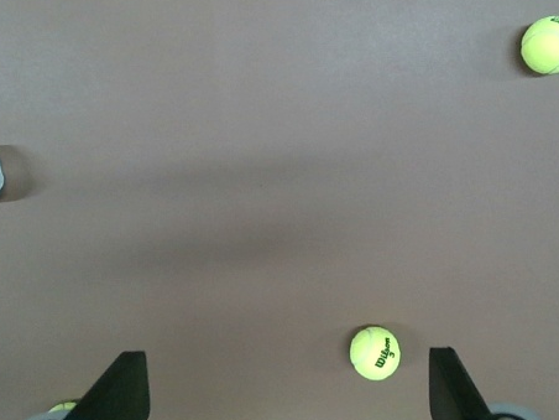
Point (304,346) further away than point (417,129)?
Yes

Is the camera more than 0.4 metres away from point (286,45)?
Yes

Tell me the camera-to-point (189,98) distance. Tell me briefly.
Depth: 0.632 metres.

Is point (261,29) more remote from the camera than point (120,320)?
No

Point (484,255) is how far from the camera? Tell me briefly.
Depth: 0.636 metres.

